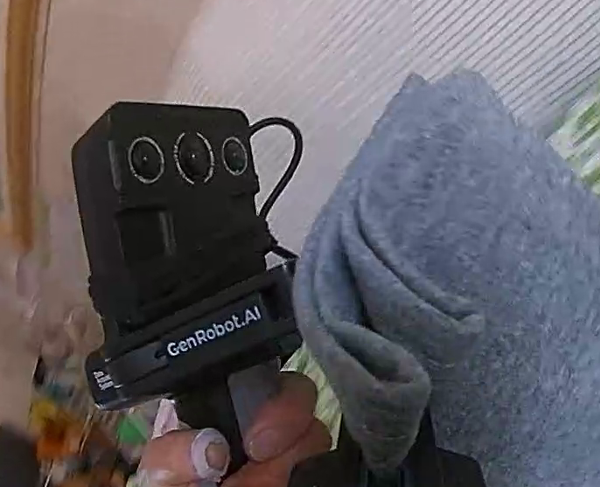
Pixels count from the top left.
Please report the distance between the lens and the spot at pixel (231, 51). I need it in inches. Answer in a sentence.
From the lens, the spot at pixel (231, 51) is about 26.0 inches away.
please estimate depth for the spot at pixel (344, 20)
I need it in inches. Answer in a sentence.
Measured from the camera, the spot at pixel (344, 20) is 22.0 inches away.
Which one is farther, camera-wise: the spot at pixel (29, 79) or the spot at pixel (385, 439)? Answer in a sentence.
Between the spot at pixel (29, 79) and the spot at pixel (385, 439), the more distant from the lens is the spot at pixel (29, 79).
What's the range from the camera to the spot at pixel (333, 128), in inches? Answer in a sentence.
Measured from the camera, the spot at pixel (333, 128) is 26.3 inches away.
Which is farther out, the spot at pixel (49, 66) or the spot at pixel (59, 454)? Answer in a sentence.
In this photo, of the spot at pixel (49, 66) and the spot at pixel (59, 454), the more distant one is the spot at pixel (59, 454).
Estimate the distance that separates the spot at pixel (59, 454) and the spot at pixel (231, 51). I need it in inches. Answer in a sentence.
The spot at pixel (59, 454) and the spot at pixel (231, 51) sit about 100.8 inches from each other.
